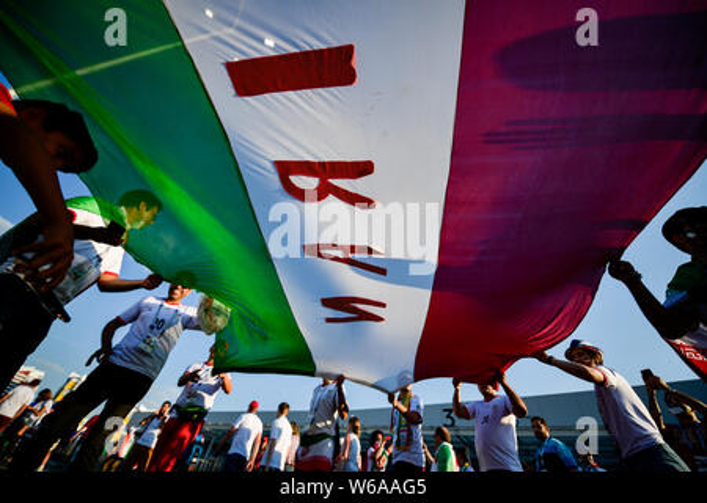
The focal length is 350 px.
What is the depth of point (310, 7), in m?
1.228
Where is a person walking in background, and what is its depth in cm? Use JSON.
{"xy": [115, 376], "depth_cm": 207.6}
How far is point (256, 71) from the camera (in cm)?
139.3
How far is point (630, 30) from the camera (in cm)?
114.5
